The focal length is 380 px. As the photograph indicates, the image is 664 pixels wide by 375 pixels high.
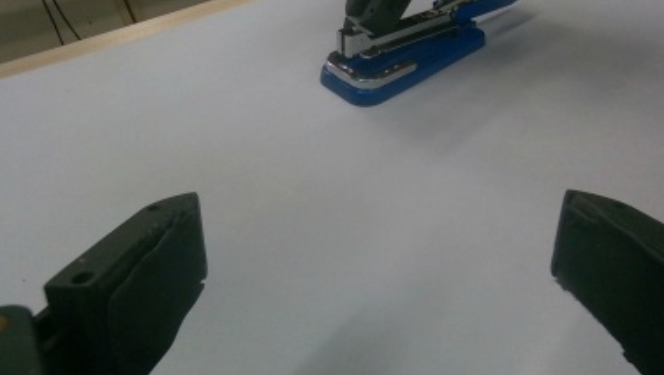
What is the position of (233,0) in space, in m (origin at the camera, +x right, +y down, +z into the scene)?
(-0.122, -0.231, 0.471)

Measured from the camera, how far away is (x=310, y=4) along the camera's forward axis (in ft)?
1.262

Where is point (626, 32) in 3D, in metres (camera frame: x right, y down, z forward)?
(0.242, -0.127, 0.305)

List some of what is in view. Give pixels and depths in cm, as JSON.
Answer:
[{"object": "stapler", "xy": [407, 58], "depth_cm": 26.4}]

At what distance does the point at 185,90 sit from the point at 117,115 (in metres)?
0.049

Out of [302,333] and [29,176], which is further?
[29,176]

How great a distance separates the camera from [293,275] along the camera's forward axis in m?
0.169

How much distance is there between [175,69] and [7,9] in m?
1.116

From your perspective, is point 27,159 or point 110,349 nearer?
point 110,349

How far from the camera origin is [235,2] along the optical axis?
0.464 metres

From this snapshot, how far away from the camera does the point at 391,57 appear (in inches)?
10.20

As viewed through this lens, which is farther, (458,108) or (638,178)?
(458,108)

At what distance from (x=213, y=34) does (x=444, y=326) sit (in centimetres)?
31.6

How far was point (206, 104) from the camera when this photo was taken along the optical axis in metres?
0.268

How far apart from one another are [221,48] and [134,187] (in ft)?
0.545

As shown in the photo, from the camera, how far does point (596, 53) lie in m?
0.284

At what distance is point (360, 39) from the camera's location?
0.245m

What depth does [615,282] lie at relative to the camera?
73 millimetres
